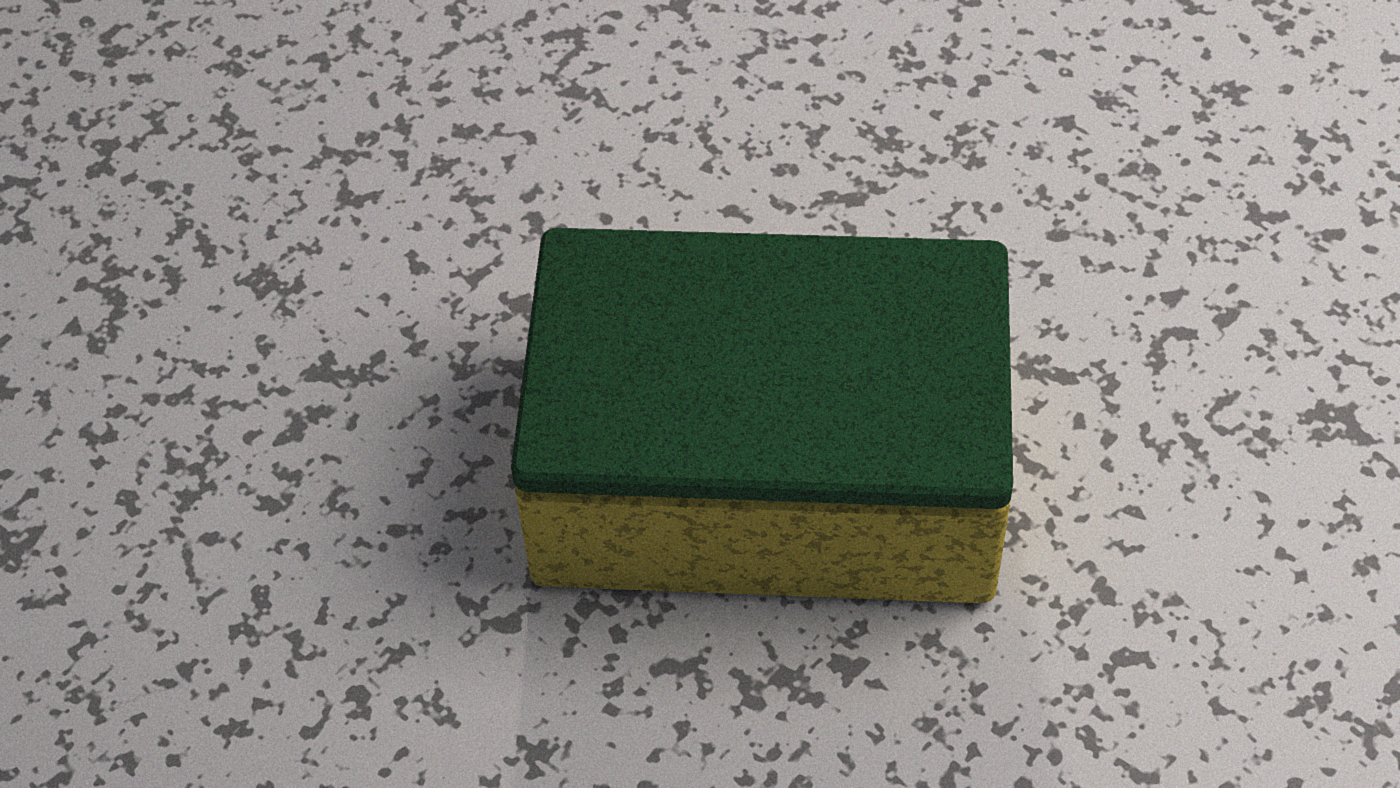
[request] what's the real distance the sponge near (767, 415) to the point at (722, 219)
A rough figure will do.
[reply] 9 centimetres
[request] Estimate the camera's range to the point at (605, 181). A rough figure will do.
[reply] 48 centimetres
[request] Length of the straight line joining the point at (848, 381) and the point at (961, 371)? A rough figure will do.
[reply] 2 centimetres
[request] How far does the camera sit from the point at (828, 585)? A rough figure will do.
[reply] 42 centimetres
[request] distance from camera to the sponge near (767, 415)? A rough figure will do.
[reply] 40 centimetres
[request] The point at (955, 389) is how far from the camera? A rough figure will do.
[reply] 40 centimetres
